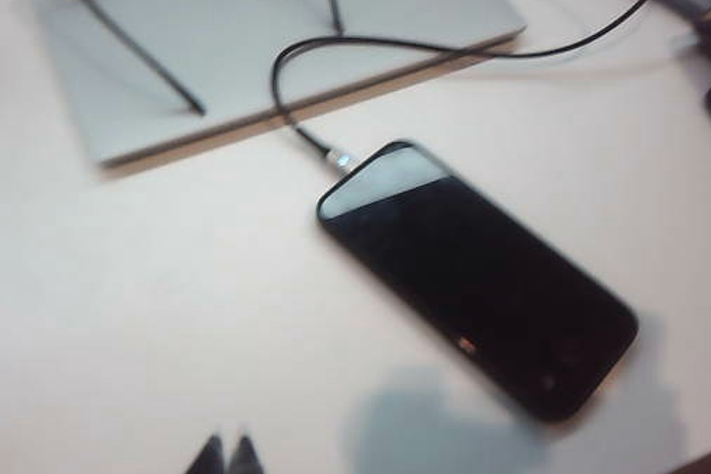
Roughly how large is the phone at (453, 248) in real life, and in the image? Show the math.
Real size ≈ 16.3 cm
Edges: (359, 165), (600, 379)
Size in the image = √((600 - 359)² + (379 - 165)²) = 322 px
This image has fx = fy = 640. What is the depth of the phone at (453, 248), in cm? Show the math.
Distance from the camera = focal length × real size / size in the image = 640 × 16.3 / 322 = 32.4 cm
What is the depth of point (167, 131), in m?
0.369
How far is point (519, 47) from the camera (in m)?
0.436
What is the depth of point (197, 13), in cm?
41.7
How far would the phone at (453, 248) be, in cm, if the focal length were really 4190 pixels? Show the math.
Distance from the camera = focal length × real size / size in the image = 4190 × 16.3 / 322 = 212.1 cm
